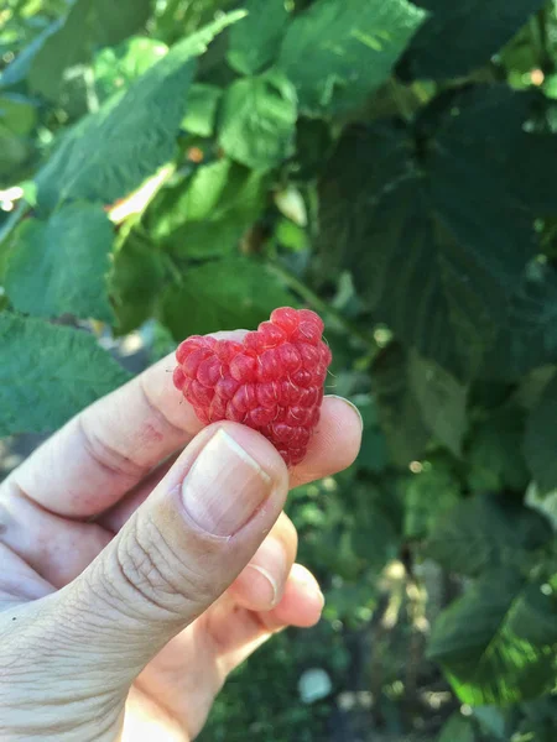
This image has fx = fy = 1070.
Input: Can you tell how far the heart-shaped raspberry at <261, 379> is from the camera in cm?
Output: Depth: 14.9 centimeters.
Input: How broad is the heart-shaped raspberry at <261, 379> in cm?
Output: Best guess: 2.2 centimeters.
